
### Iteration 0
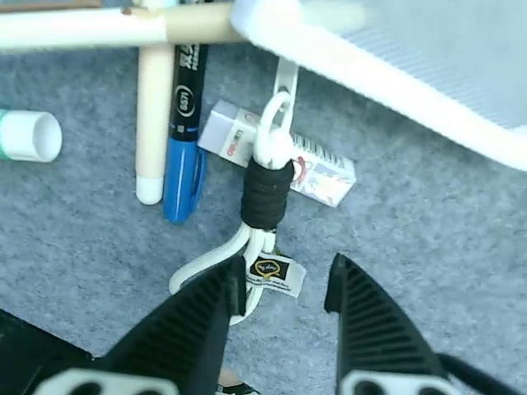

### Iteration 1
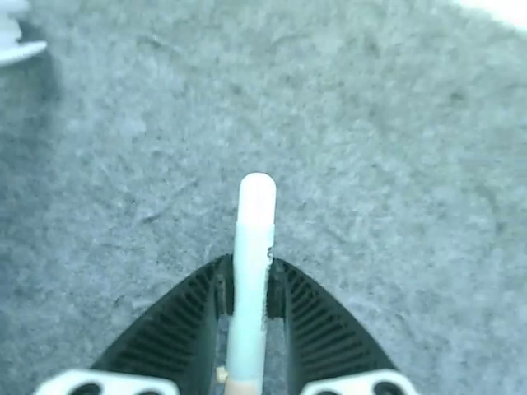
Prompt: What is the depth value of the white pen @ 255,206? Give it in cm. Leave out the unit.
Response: 12.3

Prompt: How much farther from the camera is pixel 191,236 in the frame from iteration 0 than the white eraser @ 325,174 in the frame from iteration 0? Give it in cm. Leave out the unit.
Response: 3.8

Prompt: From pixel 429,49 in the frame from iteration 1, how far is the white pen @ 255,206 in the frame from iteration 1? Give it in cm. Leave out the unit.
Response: 9.6

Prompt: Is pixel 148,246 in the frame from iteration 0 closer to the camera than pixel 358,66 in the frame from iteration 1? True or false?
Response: false

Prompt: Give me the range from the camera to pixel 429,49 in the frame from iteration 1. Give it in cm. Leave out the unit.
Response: 14.9

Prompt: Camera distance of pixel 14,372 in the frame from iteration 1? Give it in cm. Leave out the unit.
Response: 16.1

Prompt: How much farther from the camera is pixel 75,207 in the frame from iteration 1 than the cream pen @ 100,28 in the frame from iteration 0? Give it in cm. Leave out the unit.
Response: 5.0

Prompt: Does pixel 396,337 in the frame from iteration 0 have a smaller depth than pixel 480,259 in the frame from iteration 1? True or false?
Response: true

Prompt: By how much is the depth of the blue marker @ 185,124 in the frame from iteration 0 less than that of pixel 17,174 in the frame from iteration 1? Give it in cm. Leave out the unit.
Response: 2.2

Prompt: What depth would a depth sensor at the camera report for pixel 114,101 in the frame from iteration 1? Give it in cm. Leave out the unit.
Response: 15.7

